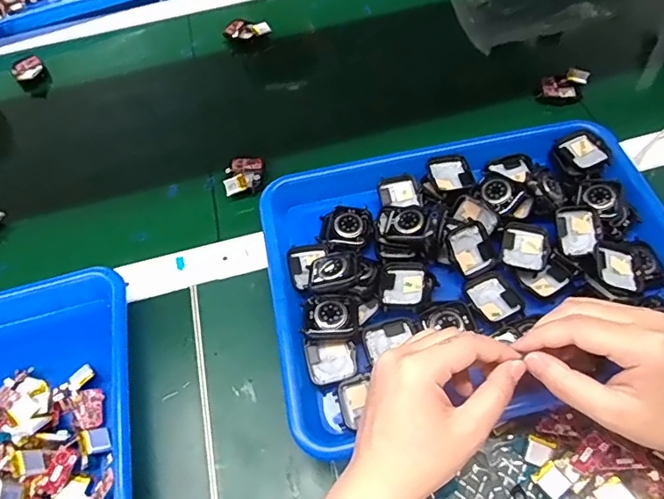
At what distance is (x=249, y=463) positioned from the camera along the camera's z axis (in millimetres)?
374

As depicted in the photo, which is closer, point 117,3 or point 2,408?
point 2,408

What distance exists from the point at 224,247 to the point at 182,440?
17.1 cm

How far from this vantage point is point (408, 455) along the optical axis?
0.933 feet

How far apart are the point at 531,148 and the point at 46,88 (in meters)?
0.586

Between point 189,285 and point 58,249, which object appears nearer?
point 189,285

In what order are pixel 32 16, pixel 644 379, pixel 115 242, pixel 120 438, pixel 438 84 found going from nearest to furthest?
pixel 644 379, pixel 120 438, pixel 115 242, pixel 32 16, pixel 438 84

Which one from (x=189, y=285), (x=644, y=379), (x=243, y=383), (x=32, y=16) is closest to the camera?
(x=644, y=379)

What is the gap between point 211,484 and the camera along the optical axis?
368 mm

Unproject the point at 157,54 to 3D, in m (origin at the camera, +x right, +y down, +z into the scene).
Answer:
(-0.223, -0.249, 0.664)

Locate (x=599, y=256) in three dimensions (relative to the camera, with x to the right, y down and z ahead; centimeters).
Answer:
(21.0, 0.5, 39.3)

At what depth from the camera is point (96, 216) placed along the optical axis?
1.705 ft

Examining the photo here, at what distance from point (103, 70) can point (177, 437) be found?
507mm

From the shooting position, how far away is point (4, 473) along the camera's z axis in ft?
1.155

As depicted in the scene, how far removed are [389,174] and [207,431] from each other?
26.3 cm

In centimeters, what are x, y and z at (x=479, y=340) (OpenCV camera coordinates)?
(9.0, 5.5, 30.8)

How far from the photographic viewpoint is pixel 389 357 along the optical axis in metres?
0.307

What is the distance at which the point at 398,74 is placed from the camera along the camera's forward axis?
64.84 inches

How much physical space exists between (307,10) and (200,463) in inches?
40.67

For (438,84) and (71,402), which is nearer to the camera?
(71,402)

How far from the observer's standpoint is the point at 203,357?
0.420m

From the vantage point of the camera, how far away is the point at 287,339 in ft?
1.243

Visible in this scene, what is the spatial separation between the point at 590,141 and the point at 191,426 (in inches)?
16.37
